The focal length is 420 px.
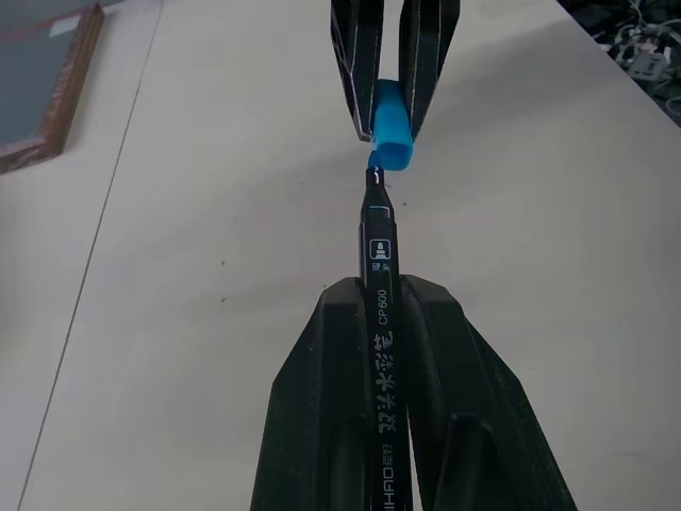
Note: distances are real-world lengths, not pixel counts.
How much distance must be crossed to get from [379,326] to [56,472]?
0.210 meters

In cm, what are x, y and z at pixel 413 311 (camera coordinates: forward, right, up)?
(8.0, 1.4, -1.0)

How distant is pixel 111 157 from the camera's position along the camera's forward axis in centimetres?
35.1

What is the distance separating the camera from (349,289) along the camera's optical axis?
89 millimetres

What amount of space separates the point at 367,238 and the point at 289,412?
0.047 metres

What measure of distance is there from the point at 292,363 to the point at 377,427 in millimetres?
20

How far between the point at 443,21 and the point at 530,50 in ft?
0.747

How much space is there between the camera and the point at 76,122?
1.307 ft

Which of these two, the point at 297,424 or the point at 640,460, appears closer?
the point at 297,424

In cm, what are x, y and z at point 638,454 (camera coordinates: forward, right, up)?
(15.5, 11.2, -7.3)

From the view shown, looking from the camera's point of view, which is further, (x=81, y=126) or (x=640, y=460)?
(x=81, y=126)

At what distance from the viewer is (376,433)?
76mm

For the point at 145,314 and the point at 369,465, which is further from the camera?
the point at 145,314

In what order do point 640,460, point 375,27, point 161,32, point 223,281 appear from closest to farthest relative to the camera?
point 375,27, point 640,460, point 223,281, point 161,32

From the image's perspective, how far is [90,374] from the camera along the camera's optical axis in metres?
0.231

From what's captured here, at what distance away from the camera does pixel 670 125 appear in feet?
0.793

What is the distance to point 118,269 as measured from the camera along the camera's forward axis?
272 mm

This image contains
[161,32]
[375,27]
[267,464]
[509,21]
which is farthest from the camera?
[161,32]

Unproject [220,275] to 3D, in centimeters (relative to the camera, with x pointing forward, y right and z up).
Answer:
(24.8, -7.0, -1.0)

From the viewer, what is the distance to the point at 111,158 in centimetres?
35.0

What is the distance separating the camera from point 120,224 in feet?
0.975
